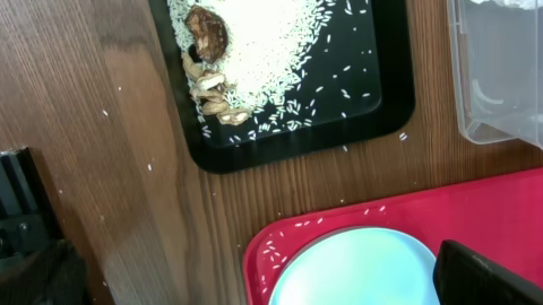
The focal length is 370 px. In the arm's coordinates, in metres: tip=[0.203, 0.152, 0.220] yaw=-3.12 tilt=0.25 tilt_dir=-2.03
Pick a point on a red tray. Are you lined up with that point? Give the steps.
Red tray: pixel (534, 218)
Where the gripper would land: (227, 106)
Error right in the image ≈ 0.334 m
Error up in the image ≈ -0.128 m
Image right, in the arm's axes = (cos(yaw), sin(yaw)) = (cos(-3.12), sin(-3.12)) = (-1.000, -0.022)
Image up, in the arm's axes = (-sin(yaw), cos(yaw)) = (0.022, -1.000)
Move = error right · image right + error up · image up = 0.334 · (-1.000, -0.022) + (-0.128) · (0.022, -1.000) = (-0.337, 0.121) m
Target = tip + move = (0.203, 0.152) + (-0.337, 0.121) = (-0.134, 0.273) m
Length of the move = √((-0.337)² + 0.121²) = 0.358 m
Lined up (within 0.02 m)? 0.358 ≥ 0.02, so no
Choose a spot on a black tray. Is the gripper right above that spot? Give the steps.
Black tray: pixel (378, 77)
Where the gripper would land: (227, 106)
Error right in the image ≈ 0.138 m
Error up in the image ≈ 0.026 m
Image right, in the arm's axes = (cos(yaw), sin(yaw)) = (cos(-3.12), sin(-3.12)) = (-1.000, -0.022)
Image up, in the arm's axes = (-sin(yaw), cos(yaw)) = (0.022, -1.000)
Move = error right · image right + error up · image up = 0.138 · (-1.000, -0.022) + 0.026 · (0.022, -1.000) = (-0.137, -0.029) m
Target = tip + move = (0.203, 0.152) + (-0.137, -0.029) = (0.066, 0.123) m
Length of the move = √((-0.137)² + (-0.029)²) = 0.140 m
Lined up (within 0.02 m)? 0.140 ≥ 0.02, so no
